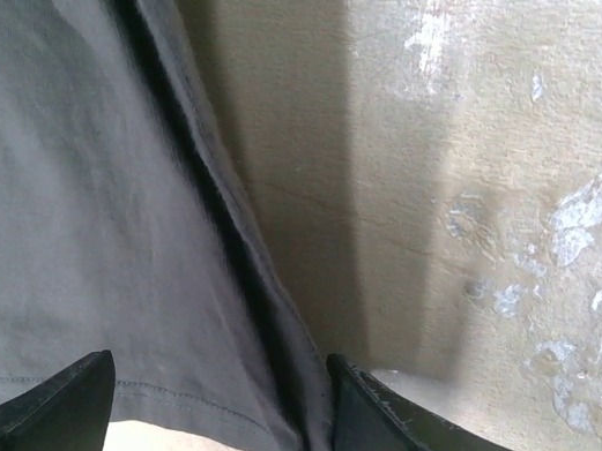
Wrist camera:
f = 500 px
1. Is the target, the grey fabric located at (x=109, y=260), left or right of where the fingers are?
left
